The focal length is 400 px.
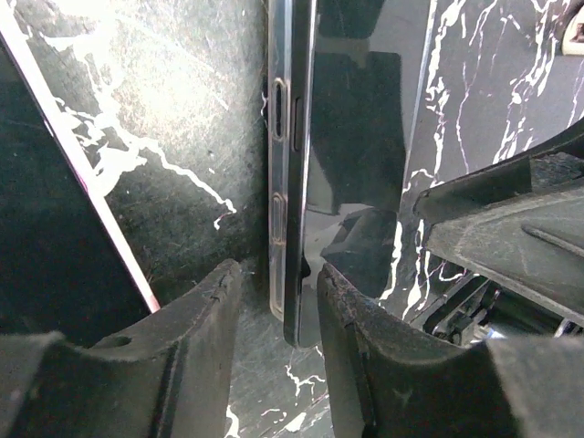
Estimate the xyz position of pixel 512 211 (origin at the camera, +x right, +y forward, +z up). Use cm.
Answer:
(8.1, 14.7, 0.3)

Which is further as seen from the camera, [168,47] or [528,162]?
[528,162]

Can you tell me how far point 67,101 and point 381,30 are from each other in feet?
0.361

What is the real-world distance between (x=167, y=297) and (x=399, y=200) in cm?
12.1

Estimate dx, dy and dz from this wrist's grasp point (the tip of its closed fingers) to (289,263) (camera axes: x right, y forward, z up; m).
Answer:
(0.005, 0.007, 0.002)

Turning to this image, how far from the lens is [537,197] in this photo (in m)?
0.144

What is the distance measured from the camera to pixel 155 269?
5.35 inches

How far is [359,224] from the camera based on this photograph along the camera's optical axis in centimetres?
17.7

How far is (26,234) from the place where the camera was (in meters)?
0.095

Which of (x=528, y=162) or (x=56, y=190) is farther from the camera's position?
(x=528, y=162)

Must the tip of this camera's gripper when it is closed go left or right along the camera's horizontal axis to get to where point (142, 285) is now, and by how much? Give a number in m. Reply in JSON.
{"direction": "left", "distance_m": 0.041}

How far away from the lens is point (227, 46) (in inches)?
4.76

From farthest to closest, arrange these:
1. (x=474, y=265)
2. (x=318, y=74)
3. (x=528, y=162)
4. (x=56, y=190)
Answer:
(x=528, y=162) → (x=474, y=265) → (x=318, y=74) → (x=56, y=190)

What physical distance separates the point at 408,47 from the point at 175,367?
0.155 metres

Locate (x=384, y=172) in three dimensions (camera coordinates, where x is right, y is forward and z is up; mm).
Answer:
(42, 180, 21)

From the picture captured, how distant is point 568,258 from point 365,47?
108 mm

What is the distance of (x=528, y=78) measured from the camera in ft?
0.829

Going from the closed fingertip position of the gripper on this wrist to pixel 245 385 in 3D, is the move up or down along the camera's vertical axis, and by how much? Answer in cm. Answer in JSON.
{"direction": "down", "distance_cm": 6.4}

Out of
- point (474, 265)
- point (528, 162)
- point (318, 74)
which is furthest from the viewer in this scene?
point (528, 162)

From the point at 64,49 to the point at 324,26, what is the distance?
0.075m

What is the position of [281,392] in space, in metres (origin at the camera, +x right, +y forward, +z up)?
(-0.006, 0.217, -0.097)

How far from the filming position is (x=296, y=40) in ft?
0.406

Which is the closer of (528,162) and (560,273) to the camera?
(560,273)

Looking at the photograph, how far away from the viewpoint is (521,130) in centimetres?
27.7

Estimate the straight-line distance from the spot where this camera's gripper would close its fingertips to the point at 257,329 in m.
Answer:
0.049

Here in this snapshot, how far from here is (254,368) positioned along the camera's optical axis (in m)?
0.193

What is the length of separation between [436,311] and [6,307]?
29.2cm
